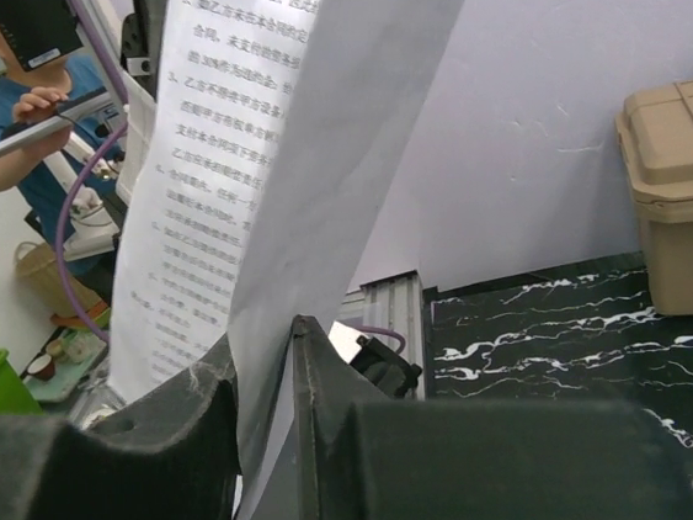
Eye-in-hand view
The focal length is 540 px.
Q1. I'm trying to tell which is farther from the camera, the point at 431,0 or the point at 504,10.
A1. The point at 504,10

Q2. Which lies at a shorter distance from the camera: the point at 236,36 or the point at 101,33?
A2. The point at 236,36

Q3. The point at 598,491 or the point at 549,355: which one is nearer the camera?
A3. The point at 598,491

